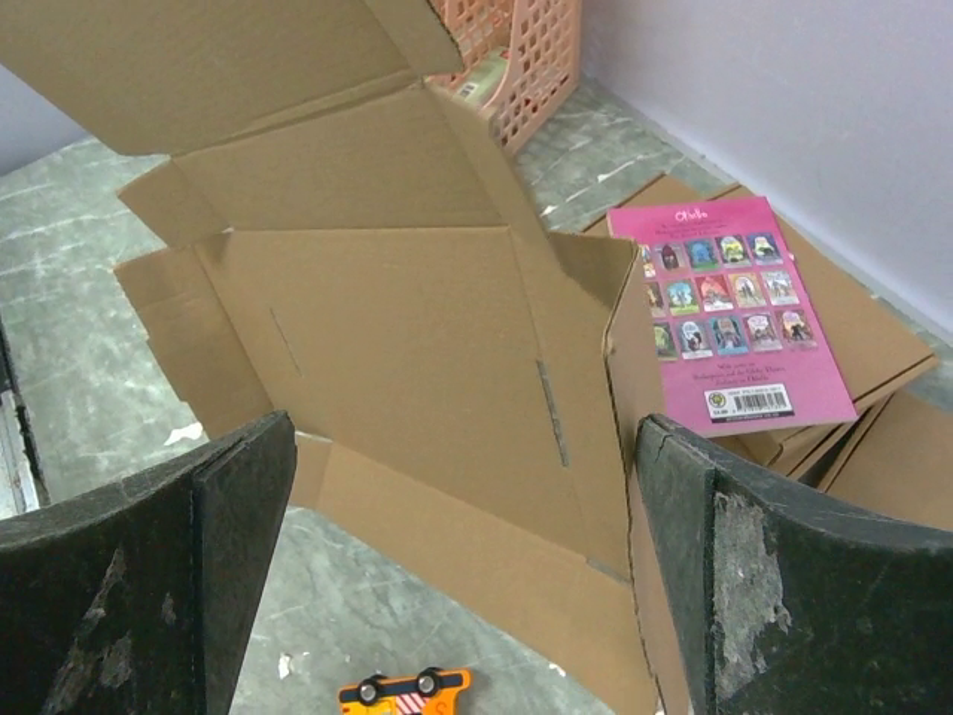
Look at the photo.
Prompt: Quick one: in the image, is the small orange toy at 428,693 right of the pink booklet at 749,365 or left of it?
1. left
2. right
Response: 1

Prompt: Compared to the small orange toy at 428,693, which way vertically is the pink booklet at 749,365 in the image, down or up?
1. up
2. down
Response: 1

Prompt: If we drive the gripper forward 2.6 in, do the fingertips go past the point where they'd be even with the pink booklet at 749,365?
1. Yes
2. No
Response: 2

